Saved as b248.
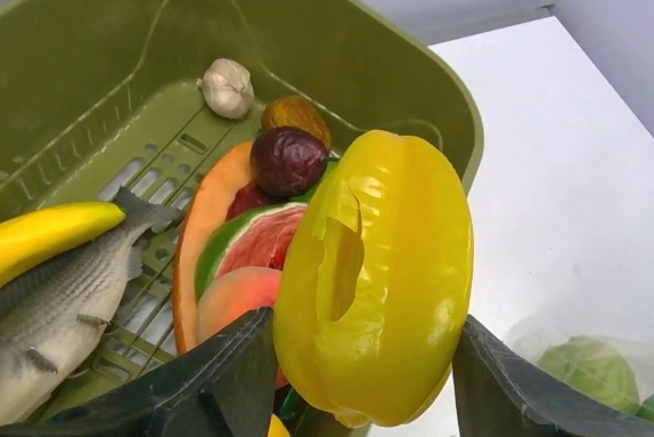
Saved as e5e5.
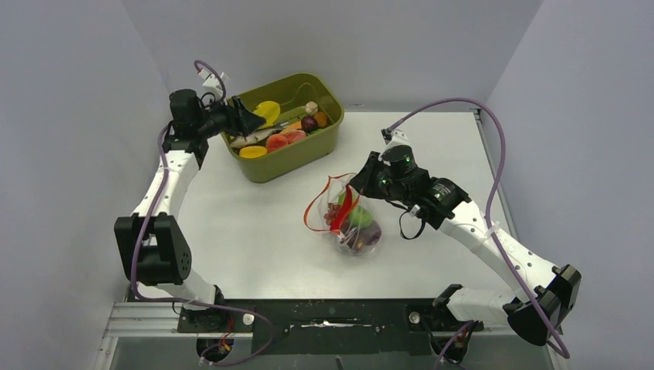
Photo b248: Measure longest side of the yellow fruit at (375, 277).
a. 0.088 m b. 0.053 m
a
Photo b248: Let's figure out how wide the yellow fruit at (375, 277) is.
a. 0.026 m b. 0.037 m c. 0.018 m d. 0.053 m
d
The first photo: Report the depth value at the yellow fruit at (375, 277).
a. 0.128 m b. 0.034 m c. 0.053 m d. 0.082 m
a
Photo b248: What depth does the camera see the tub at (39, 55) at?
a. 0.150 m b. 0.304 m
b
